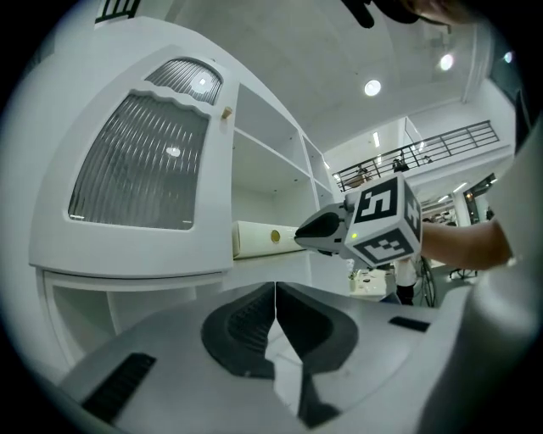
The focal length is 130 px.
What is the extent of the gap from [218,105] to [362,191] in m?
0.357

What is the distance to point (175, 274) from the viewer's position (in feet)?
0.420

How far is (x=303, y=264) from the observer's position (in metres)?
0.784

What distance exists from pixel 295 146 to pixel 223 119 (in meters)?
0.481

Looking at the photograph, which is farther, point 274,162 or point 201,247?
point 274,162

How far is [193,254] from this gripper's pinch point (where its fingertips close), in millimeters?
123

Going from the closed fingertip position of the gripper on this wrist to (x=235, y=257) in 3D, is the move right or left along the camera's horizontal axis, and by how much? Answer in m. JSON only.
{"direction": "left", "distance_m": 0.073}

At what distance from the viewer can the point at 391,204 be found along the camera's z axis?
0.321 feet

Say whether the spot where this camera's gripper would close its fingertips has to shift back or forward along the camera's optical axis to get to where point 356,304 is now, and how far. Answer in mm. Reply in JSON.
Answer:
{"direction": "back", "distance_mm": 53}

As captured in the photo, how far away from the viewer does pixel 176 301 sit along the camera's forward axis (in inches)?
10.79

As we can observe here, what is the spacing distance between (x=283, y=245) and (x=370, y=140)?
19.923ft

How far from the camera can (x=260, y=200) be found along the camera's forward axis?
2.087 feet

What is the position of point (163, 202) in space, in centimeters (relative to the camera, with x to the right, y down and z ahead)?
(-15.1, -2.0, 14.2)

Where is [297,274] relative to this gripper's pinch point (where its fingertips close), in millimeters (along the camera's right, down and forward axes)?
(132, 290, 611)

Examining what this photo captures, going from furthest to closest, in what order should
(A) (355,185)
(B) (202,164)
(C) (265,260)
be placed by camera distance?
(A) (355,185) → (C) (265,260) → (B) (202,164)

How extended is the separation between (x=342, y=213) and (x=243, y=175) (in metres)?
0.403

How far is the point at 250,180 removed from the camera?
52.8cm

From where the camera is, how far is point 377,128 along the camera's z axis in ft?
11.185

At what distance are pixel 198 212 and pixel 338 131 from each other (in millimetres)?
5305

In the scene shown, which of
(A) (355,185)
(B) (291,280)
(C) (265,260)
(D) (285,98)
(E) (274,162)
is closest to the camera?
(C) (265,260)

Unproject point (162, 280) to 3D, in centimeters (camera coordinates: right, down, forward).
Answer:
(-14.1, 8.1, 12.2)

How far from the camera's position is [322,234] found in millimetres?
210

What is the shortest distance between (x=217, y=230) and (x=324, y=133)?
516.3 cm

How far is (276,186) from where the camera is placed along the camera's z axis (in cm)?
61.6

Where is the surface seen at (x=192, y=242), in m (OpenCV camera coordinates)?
(-0.111, 0.035, 0.154)

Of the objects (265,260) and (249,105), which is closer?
(265,260)
